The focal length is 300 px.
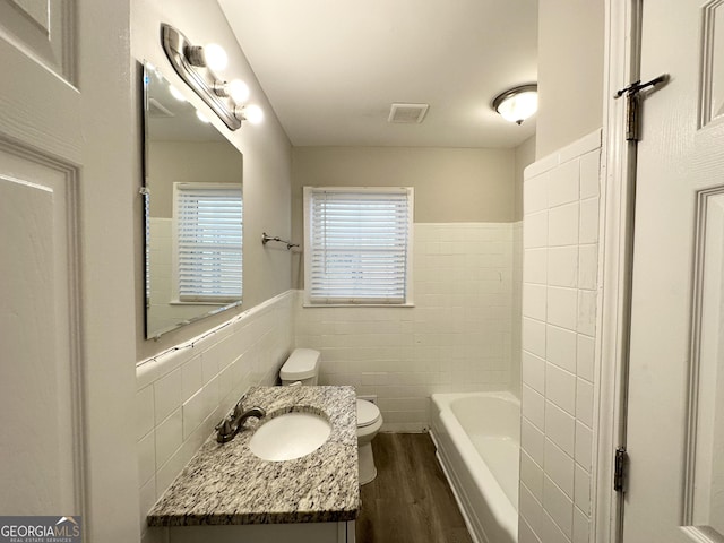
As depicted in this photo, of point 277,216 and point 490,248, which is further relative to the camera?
point 490,248

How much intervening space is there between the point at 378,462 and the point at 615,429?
6.19 ft

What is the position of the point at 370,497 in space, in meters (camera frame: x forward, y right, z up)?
(1.90, 0.05, -1.42)

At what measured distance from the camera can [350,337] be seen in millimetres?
2627

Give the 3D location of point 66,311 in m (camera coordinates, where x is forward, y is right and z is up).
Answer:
(0.39, -0.38, -0.05)

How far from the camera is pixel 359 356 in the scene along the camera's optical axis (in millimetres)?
2627

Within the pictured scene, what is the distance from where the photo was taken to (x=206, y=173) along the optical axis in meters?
1.10

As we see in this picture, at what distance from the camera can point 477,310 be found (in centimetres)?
265

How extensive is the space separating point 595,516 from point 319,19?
1951 mm

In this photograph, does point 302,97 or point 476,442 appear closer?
point 302,97

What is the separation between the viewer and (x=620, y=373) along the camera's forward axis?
0.72 m

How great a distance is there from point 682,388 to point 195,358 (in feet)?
4.05

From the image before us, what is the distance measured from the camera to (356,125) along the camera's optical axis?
2238 millimetres

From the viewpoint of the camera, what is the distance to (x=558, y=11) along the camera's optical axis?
936 millimetres

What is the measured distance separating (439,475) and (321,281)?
1708 mm

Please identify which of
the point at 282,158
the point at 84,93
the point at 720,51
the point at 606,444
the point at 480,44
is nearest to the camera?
the point at 84,93

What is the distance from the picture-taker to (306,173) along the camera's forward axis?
8.59ft

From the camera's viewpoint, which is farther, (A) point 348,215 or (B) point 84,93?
(A) point 348,215

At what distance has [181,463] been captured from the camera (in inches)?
36.1

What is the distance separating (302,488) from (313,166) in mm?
2352

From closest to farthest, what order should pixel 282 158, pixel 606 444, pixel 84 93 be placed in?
pixel 84 93
pixel 606 444
pixel 282 158

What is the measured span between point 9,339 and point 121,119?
0.38 meters

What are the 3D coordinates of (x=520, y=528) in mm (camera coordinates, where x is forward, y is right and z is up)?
(1136, 599, -970)
